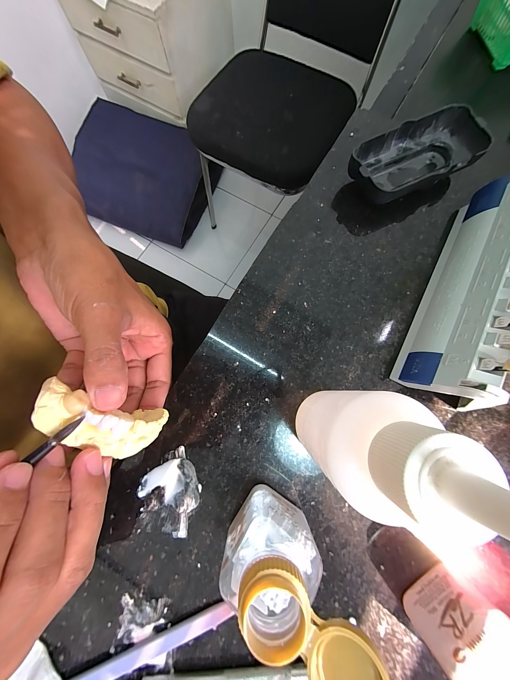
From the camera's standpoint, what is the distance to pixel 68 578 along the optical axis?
100 millimetres

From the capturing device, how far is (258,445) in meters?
0.17

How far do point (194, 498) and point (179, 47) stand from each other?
137.8cm

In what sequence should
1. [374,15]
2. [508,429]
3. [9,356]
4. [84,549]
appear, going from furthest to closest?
1. [374,15]
2. [9,356]
3. [508,429]
4. [84,549]

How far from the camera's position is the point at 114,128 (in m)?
1.02

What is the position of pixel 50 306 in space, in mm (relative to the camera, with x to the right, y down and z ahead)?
(-138, -22, 157)

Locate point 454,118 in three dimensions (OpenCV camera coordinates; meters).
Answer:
(0.171, -0.189, 0.199)

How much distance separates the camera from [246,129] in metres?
0.61

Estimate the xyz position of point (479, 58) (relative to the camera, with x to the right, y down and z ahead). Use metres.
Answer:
(0.347, -0.437, 0.360)

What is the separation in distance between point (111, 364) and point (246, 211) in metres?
1.19

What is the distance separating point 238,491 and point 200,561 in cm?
4.8

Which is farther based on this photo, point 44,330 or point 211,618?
point 44,330

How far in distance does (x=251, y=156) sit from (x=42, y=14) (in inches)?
39.41

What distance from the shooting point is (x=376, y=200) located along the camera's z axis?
191 millimetres

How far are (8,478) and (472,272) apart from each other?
0.919 feet

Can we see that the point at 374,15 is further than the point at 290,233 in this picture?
Yes

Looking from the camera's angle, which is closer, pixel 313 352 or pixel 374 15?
pixel 313 352

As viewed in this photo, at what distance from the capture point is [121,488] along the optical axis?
16.2 centimetres

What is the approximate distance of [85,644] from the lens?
0.14 meters

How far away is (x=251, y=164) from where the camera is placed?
605mm

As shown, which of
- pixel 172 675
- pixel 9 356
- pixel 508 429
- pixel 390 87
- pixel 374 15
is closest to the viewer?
pixel 172 675

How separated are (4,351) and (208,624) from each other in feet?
0.80

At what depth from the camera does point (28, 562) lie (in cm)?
8.9
